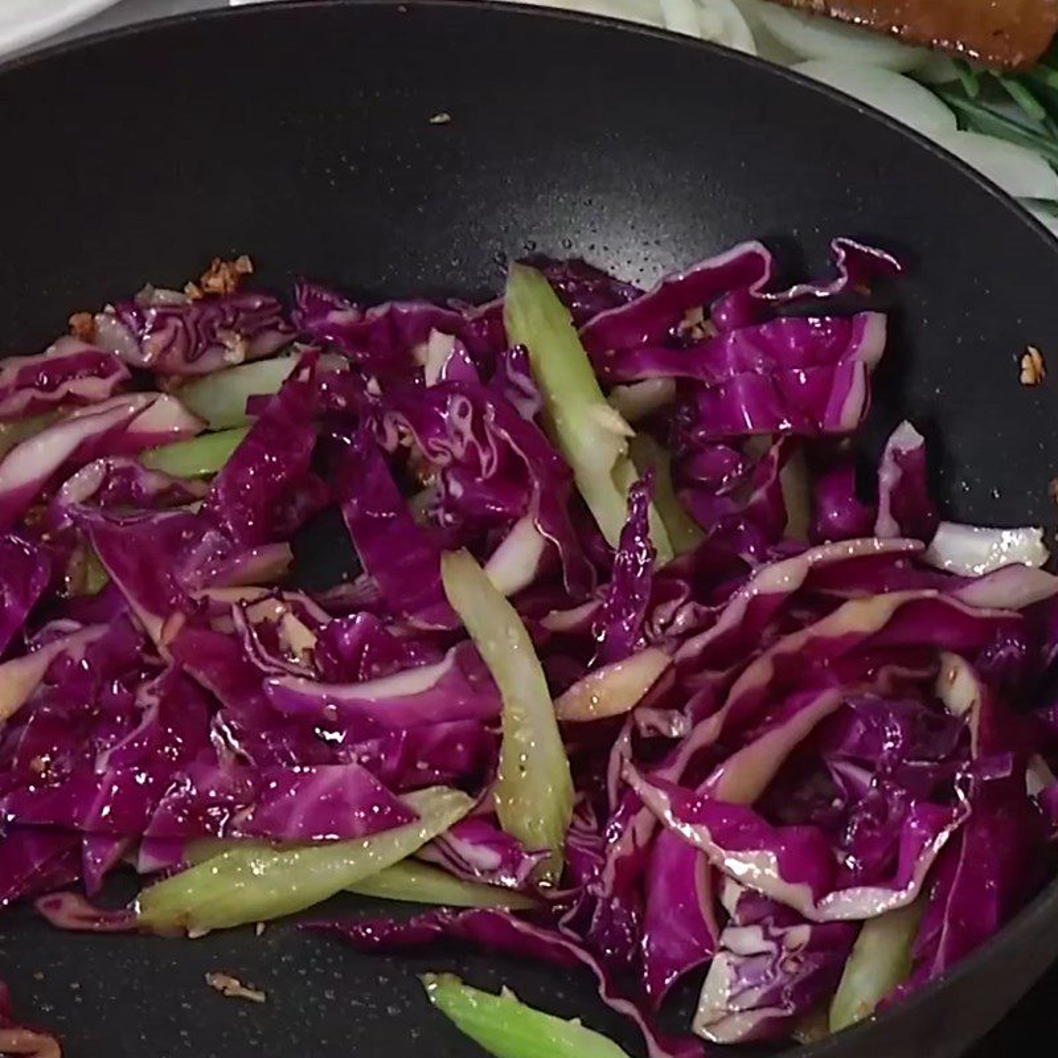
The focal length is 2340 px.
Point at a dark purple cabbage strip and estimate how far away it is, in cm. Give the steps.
Pixel: (753, 349)
Opposite edges: (597, 370), (885, 333)
Size in pixels = √((885 - 597)² + (370 - 333)²) = 290 px
Real size ≈ 5.4 cm
Depth = focal length · real size / size in pixels = 2340 · 5.4 / 290 = 43.6 cm
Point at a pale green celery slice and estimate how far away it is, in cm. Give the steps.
Pixel: (398, 881)
Opposite edges: (189, 847), (536, 905)
Size in pixels = √((536 - 189)² + (905 - 847)²) = 352 px
Real size ≈ 5.9 cm
Depth = focal length · real size / size in pixels = 2340 · 5.9 / 352 = 39.2 cm
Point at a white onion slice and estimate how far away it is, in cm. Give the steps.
Pixel: (884, 93)
Opposite edges: (799, 62), (958, 124)
Size in pixels = √((958 - 799)² + (124 - 62)²) = 171 px
Real size ≈ 3.4 cm
Depth = focal length · real size / size in pixels = 2340 · 3.4 / 171 = 46.5 cm
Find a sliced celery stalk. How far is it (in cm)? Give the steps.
Pixel: (288, 872)
Opposite edges: (140, 922), (471, 806)
Size in pixels = √((471 - 140)² + (922 - 806)²) = 351 px
Real size ≈ 5.9 cm
Depth = focal length · real size / size in pixels = 2340 · 5.9 / 351 = 39.3 cm
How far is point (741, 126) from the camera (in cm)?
43.7
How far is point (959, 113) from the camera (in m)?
0.482
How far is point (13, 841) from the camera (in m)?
0.400
